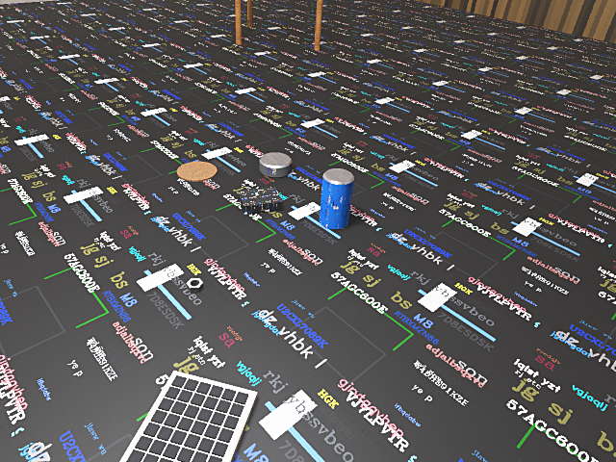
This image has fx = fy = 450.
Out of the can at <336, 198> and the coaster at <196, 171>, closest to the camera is the can.
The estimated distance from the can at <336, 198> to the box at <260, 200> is 19 centimetres.
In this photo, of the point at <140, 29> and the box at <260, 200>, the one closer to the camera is the box at <260, 200>.
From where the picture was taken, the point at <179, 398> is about 63 centimetres away.
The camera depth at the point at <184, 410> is 62 centimetres.
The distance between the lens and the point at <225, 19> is 262 centimetres.
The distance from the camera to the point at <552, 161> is 135 centimetres.
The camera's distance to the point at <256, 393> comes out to 65 centimetres.
